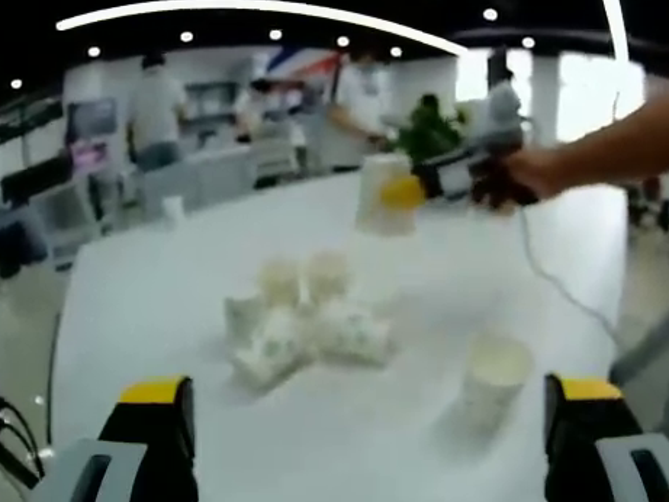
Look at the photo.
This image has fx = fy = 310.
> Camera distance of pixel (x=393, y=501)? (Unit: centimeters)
20.3
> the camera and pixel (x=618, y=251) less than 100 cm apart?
Yes
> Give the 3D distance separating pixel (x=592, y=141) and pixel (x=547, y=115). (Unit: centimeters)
510.1
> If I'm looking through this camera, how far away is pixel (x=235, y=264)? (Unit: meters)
0.633
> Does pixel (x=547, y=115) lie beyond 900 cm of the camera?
No
